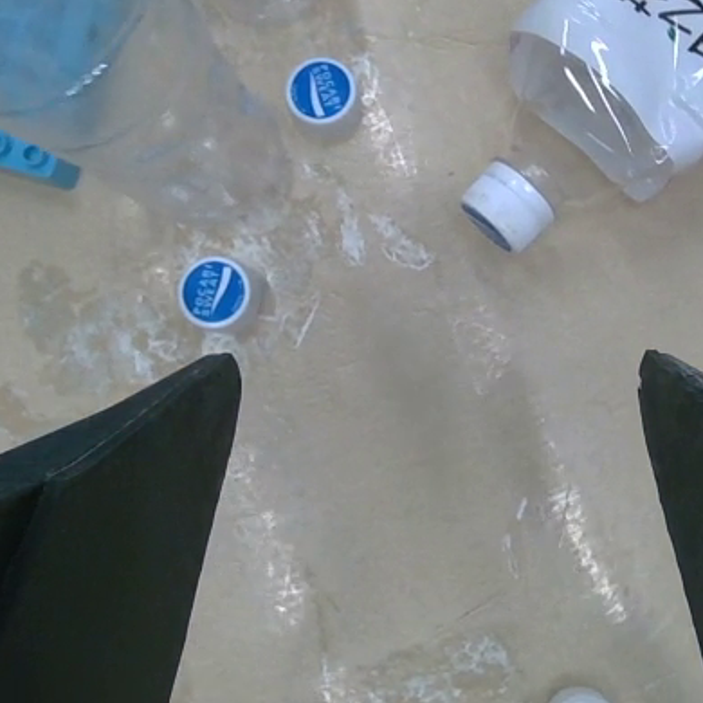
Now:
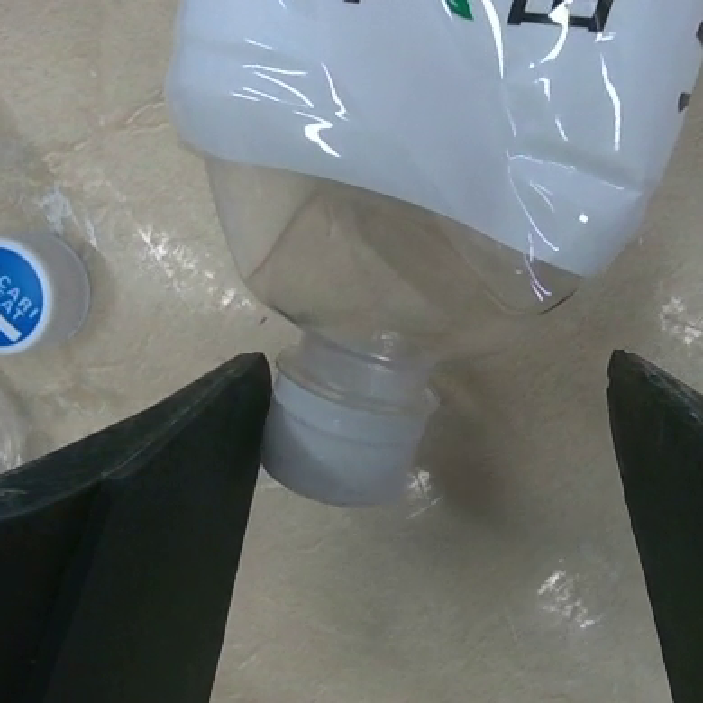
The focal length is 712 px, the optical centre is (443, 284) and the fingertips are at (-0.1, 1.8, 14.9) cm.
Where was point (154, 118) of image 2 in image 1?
[441, 45]
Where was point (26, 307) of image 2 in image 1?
[335, 102]
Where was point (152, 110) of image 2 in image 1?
[441, 41]
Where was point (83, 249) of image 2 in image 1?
[364, 94]
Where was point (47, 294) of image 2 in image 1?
[350, 101]
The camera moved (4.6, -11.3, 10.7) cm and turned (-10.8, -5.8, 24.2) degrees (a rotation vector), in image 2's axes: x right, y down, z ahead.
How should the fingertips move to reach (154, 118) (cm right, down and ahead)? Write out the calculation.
Match in image 1: (441, 45)
Lens distortion: small
Corrected for the turn = (441, 45) rotated by (10.8, 5.8, -24.2) degrees = (378, -103)
Parallax in x = 378 - 154 = 224 px
Pixels from centre = 378 - 443 = -65 px
Depth = (focal length * move right - pixels from centre * move ahead) / parallax = (712 * 4.6 - (-65) * 10.7) / 224 = (3275.2 - (-695.5)) / 224 = 3970.7 / 224 = 17.7 cm
Right of the camera = (x - centre x) * depth / focal length = (154 - 443) * 17.7 / 712 = -7.2 cm
Down from the camera = (y - centre y) * depth / focal length = (118 - 284) * 17.7 / 712 = -4.1 cm
Offset = (right, down, depth) - fingertips = (-7.2, -4.1, 17.7) - (-0.1, 1.8, 14.9) = (-7.1, -5.9, 2.8) cm
Between the fingers? no
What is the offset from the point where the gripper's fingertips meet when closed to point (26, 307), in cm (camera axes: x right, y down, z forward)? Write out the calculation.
Match in image 1: (335, 102)
Lens distortion: small
Corrected for the turn = (335, 102) rotated by (10.8, 5.8, -24.2) degrees = (305, 8)
Parallax in y = 8 - 307 = -299 px
Pixels from centre = 8 - 284 = -276 px
Depth = (focal length * move down - pixels from centre * move ahead) / parallax = (712 * (-11.3) - (-276) * 10.7) / (-299) = (-8045.6 - (-2953.2)) / (-299) = -5092.4 / (-299) = 17.0 cm
Right of the camera = (x - centre x) * depth / focal length = (26 - 443) * 17.0 / 712 = -10.0 cm
Down from the camera = (y - centre y) * depth / focal length = (307 - 284) * 17.0 / 712 = 0.5 cm
Offset = (right, down, depth) - fingertips = (-10.0, 0.5, 17.0) - (-0.1, 1.8, 14.9) = (-9.9, -1.3, 2.1) cm
Between the fingers? no
